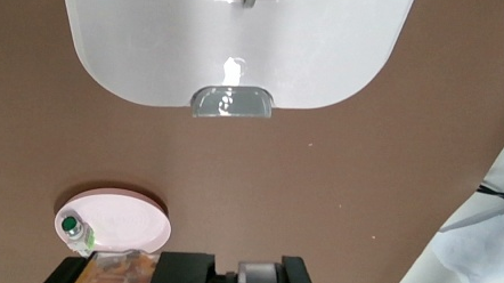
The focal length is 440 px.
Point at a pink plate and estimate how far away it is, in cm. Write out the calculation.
Location: (121, 221)
Opposite edges: (55, 218), (168, 221)
Span in pixels = sqrt((168 - 55)^2 + (221 - 218)^2) = 113 px
Real span ≈ 17.7 cm
Depth = focal length * real span / span in pixels = 440 * 17.7 / 113 = 68.9 cm
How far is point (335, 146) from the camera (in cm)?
62.4
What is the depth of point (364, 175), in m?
0.670
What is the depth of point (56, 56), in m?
0.499
